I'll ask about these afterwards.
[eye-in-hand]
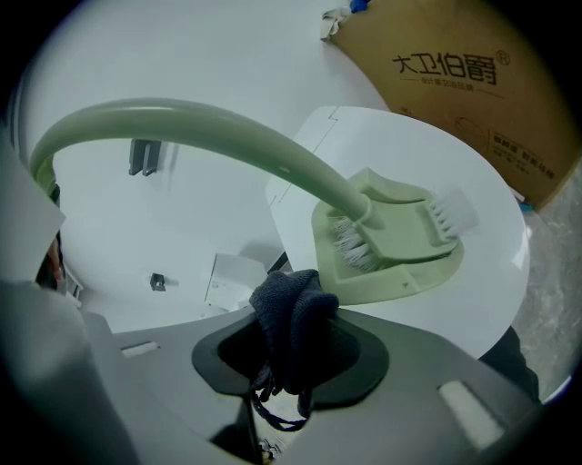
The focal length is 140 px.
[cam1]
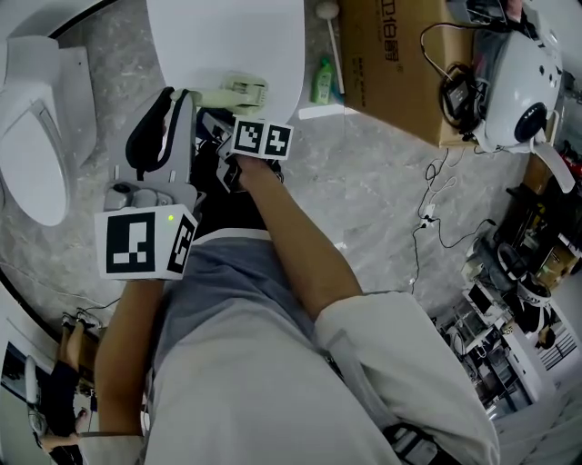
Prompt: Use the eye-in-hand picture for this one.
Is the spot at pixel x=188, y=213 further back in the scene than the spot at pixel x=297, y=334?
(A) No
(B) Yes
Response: (B) Yes

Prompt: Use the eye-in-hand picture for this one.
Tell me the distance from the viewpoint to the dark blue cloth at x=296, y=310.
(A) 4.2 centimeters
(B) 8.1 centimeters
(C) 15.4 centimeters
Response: (B) 8.1 centimeters

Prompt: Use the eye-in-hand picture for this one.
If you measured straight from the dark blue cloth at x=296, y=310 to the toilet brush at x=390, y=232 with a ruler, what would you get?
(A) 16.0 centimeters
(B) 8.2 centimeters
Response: (B) 8.2 centimeters

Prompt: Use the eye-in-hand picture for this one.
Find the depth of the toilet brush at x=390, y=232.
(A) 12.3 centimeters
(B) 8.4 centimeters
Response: (B) 8.4 centimeters

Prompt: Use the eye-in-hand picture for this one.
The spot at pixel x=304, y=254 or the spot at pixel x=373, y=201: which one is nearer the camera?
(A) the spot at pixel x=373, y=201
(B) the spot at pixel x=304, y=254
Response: (A) the spot at pixel x=373, y=201

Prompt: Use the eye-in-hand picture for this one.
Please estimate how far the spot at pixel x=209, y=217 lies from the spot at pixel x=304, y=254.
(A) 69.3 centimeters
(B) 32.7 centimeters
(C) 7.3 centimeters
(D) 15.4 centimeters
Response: (A) 69.3 centimeters

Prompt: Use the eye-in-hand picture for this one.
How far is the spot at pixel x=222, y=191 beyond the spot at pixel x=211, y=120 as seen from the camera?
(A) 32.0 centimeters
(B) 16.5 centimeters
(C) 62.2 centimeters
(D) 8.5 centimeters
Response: (C) 62.2 centimeters

